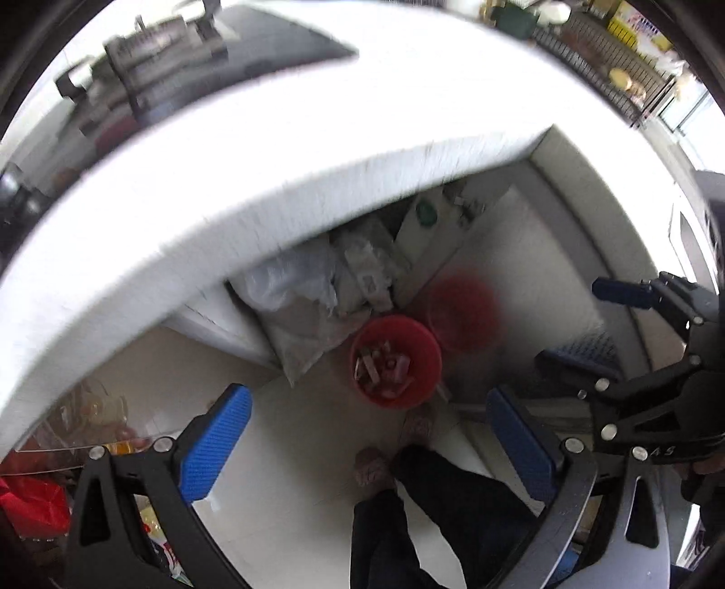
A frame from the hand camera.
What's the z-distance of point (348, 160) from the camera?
The camera is 10.9 centimetres from point (348, 160).

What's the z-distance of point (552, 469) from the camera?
The camera is 5.6 centimetres from point (552, 469).

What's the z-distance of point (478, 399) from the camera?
The camera is 59.9 centimetres from point (478, 399).

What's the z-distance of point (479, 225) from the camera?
The camera is 32.8 centimetres from point (479, 225).

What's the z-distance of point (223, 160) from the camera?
The camera is 9.7 centimetres from point (223, 160).

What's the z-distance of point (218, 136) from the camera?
The camera is 10.1 centimetres from point (218, 136).

